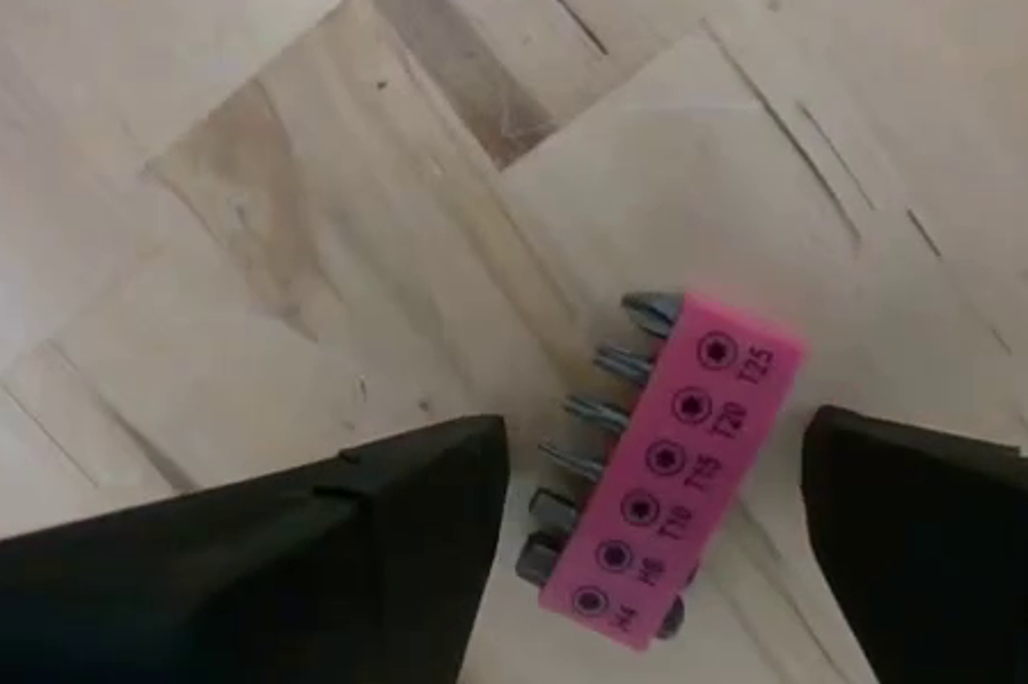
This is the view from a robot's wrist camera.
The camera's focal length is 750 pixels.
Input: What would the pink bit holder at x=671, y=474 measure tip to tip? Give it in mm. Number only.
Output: 43
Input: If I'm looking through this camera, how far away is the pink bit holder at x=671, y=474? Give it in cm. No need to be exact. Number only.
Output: 9
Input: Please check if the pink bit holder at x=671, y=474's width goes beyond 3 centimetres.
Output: No.
